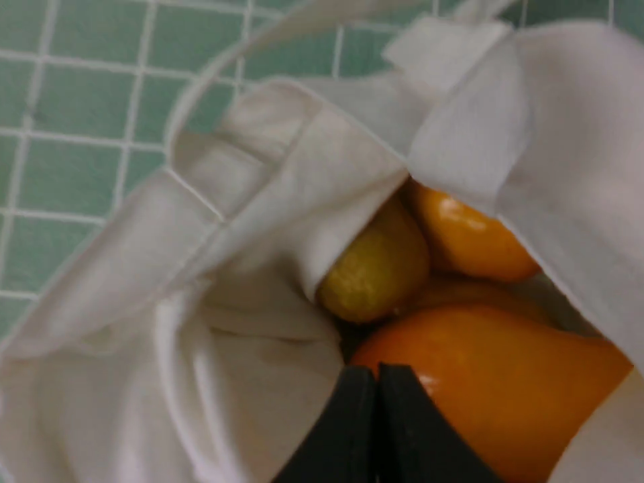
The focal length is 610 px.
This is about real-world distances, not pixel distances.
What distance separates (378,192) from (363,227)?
16 mm

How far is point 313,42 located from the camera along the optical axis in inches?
12.14

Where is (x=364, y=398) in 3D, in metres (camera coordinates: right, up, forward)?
(0.007, -0.026, 0.098)

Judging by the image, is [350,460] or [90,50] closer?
[350,460]

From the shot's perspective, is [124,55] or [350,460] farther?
[124,55]

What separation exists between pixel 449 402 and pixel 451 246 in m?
0.073

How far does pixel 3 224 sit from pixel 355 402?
257 mm

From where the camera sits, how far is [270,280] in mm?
258

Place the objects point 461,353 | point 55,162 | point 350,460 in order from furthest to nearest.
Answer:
point 55,162 > point 461,353 > point 350,460

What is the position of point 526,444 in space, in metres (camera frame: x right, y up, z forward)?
(0.073, -0.072, 0.212)

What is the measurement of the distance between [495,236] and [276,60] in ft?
0.463

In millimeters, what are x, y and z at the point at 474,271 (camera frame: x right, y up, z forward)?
(67, -13, 264)

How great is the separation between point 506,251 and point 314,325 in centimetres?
8.7

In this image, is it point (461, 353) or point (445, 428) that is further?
point (461, 353)

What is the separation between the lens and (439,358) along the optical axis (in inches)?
8.69

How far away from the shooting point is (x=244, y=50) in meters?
0.300

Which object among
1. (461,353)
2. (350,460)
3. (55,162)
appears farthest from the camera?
(55,162)

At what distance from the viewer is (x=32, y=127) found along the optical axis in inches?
11.98

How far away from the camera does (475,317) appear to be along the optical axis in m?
0.231

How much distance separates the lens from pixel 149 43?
308 millimetres

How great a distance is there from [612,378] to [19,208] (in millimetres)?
272

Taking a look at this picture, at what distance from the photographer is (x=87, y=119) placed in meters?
0.305

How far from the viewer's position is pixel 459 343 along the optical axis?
223 mm
